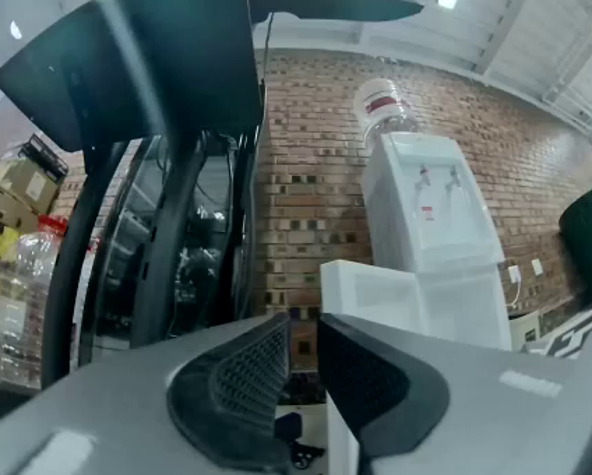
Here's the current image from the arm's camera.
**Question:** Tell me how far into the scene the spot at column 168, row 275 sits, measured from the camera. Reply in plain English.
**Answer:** Seen from the camera, the spot at column 168, row 275 lies at a depth of 25.2 cm.

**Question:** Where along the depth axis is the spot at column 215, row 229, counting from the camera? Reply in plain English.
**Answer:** In camera coordinates, the spot at column 215, row 229 has a depth of 42.6 cm.

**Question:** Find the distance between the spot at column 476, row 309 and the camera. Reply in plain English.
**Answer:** The distance from the camera to the spot at column 476, row 309 is 39.0 cm.

